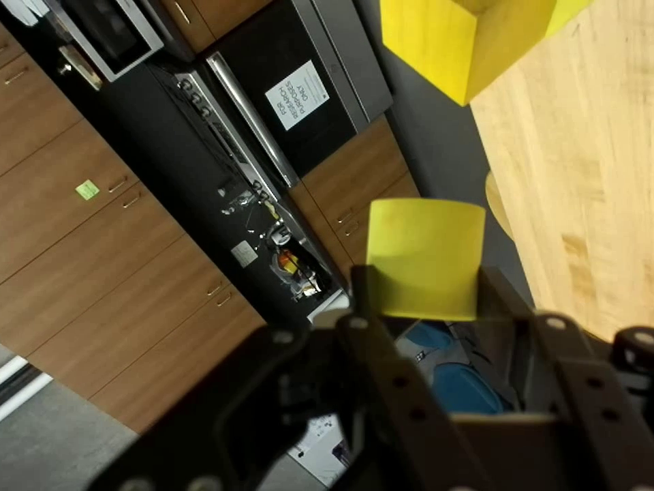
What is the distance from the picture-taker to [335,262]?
3.02 m

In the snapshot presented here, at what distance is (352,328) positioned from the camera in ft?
0.40

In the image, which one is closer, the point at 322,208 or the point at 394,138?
the point at 322,208

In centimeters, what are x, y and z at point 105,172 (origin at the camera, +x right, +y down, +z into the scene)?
(-110.6, -36.6, 252.6)

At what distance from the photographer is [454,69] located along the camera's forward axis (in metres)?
0.19

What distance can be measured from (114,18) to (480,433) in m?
2.58

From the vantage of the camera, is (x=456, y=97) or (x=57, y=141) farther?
(x=57, y=141)

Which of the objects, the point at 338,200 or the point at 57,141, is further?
the point at 338,200

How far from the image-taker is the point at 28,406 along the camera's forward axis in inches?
107.96

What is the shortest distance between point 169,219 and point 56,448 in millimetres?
1446

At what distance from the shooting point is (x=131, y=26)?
7.464ft

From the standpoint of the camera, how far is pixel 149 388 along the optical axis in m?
2.95

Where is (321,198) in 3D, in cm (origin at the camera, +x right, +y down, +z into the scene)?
(-2.8, -27.0, 284.6)

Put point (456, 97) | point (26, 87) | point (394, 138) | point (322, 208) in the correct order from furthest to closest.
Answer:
1. point (394, 138)
2. point (322, 208)
3. point (26, 87)
4. point (456, 97)

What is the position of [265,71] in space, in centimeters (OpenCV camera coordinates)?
(-28.9, -82.2, 236.6)

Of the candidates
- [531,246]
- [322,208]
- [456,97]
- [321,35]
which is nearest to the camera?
[456,97]

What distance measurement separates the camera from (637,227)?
14.58 inches

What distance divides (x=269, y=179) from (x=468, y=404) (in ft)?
6.14

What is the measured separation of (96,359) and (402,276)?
296.2cm

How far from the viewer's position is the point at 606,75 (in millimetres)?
299

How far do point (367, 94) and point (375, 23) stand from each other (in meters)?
0.37

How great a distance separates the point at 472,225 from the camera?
0.16m

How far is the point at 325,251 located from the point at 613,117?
262.9cm
